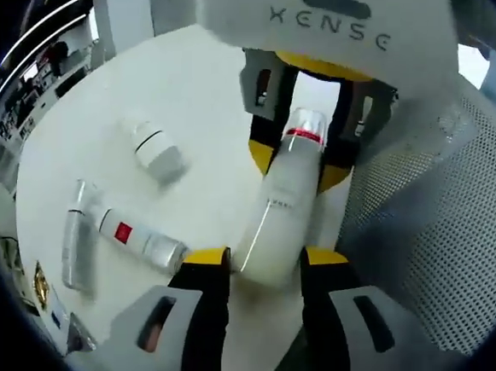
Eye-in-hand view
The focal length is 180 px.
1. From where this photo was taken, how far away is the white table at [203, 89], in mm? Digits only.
274
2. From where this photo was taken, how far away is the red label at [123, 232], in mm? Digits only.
98
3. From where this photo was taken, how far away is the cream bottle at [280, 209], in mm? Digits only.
111
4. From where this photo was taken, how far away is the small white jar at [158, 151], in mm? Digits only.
147
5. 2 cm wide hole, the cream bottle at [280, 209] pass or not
no
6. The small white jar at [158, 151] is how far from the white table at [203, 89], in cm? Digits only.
17.1
